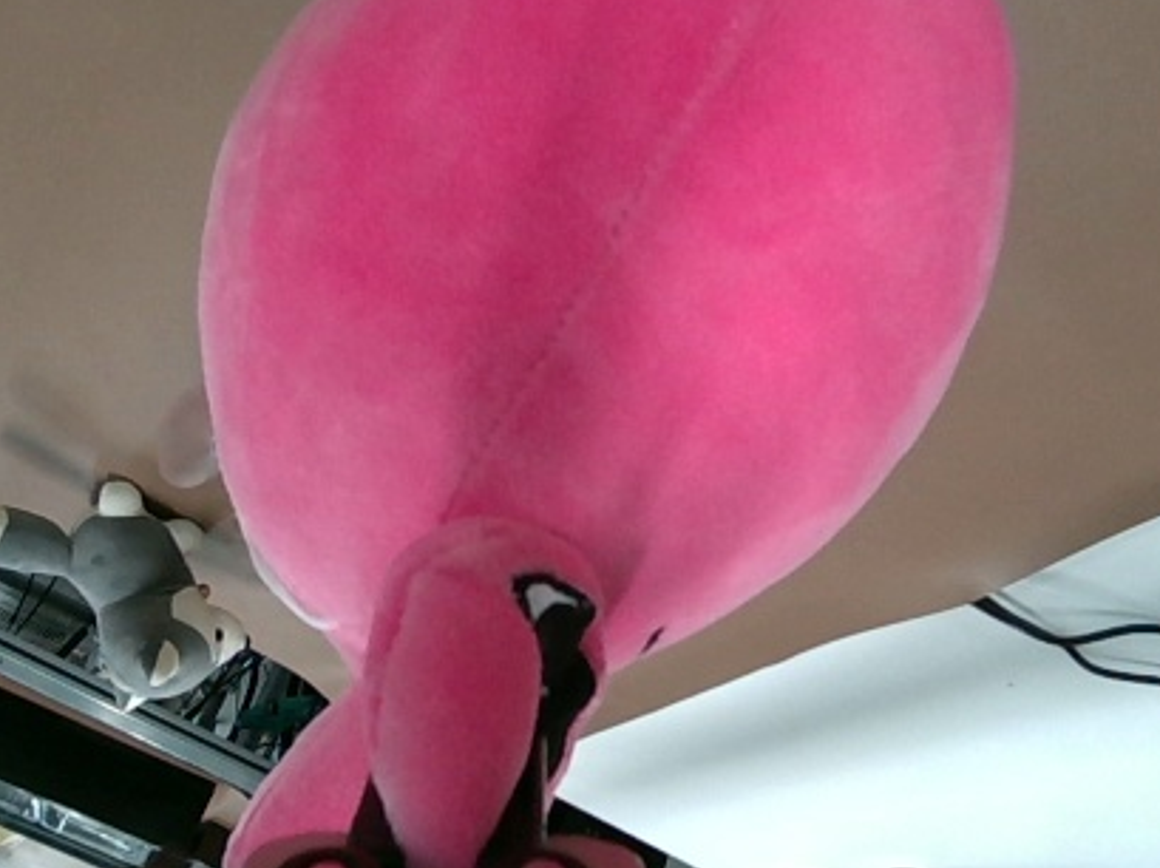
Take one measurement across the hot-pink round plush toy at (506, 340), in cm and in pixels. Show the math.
Actual size ≈ 12.6 cm
Opposite edges: (228, 134), (801, 560)
Size in the image = √((801 − 228)² + (560 − 134)²) = 714 px
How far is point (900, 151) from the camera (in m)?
0.176
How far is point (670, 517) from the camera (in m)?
0.163
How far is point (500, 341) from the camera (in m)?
0.161
